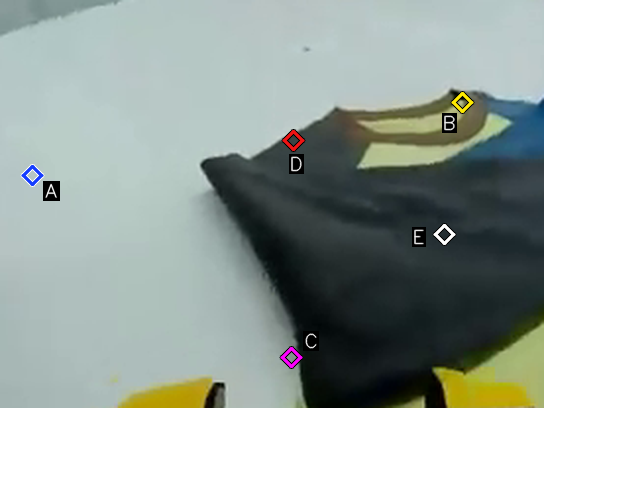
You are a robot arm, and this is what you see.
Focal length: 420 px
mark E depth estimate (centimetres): 19.4
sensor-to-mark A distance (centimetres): 27.5
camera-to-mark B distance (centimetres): 31.9
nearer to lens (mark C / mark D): mark C
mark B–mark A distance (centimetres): 34.9
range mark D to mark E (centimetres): 12.6
